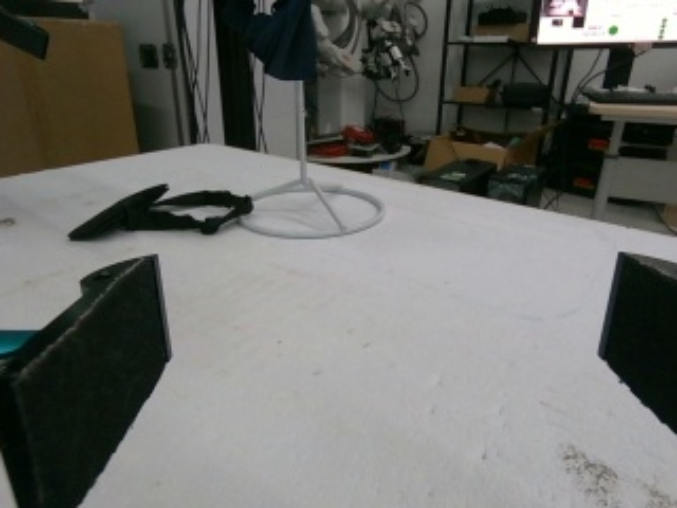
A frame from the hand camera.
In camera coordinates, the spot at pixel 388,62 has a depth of 292 cm.
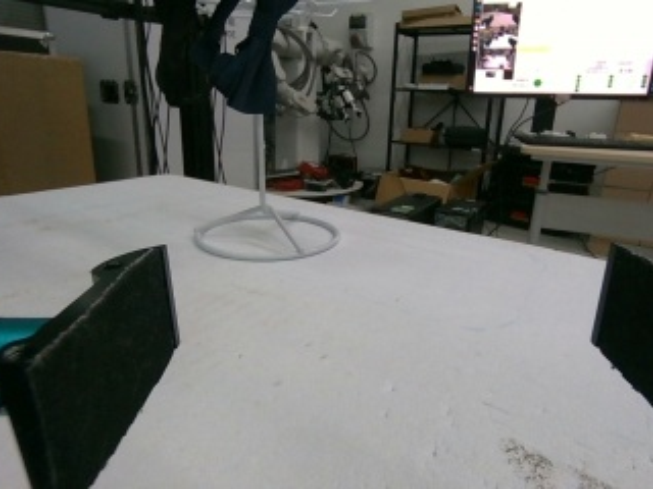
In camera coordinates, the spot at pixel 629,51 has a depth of 144 cm.
